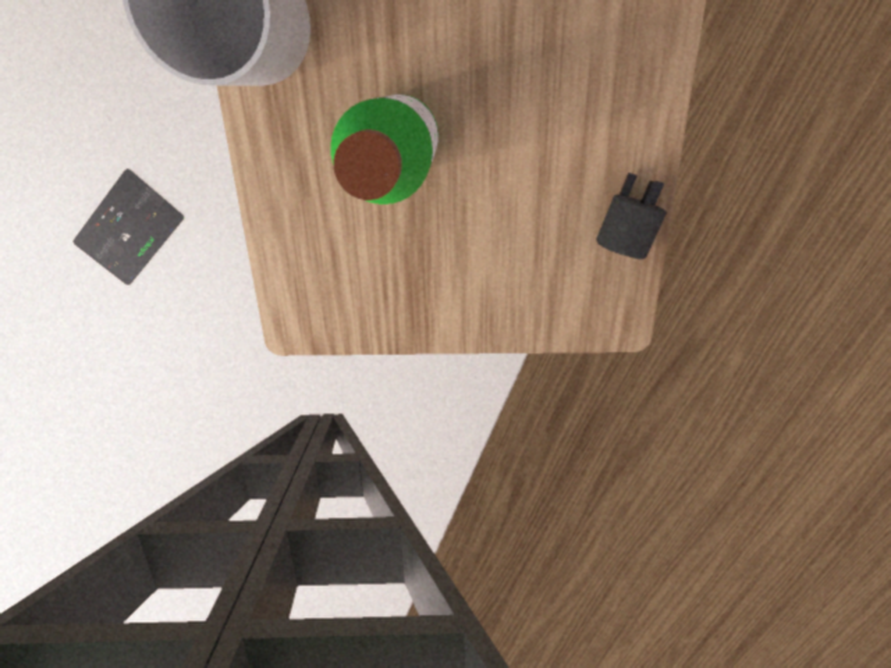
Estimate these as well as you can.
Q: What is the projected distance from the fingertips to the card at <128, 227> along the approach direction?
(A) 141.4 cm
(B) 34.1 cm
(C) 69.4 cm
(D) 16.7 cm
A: B
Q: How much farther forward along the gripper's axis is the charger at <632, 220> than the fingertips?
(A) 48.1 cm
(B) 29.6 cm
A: B
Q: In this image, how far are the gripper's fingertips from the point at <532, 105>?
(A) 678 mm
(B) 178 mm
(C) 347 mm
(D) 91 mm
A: C
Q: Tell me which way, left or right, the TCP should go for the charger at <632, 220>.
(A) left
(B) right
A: B
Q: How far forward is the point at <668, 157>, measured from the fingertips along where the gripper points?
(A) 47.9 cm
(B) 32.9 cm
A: B
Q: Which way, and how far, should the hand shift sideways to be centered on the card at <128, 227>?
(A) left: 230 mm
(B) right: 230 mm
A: A
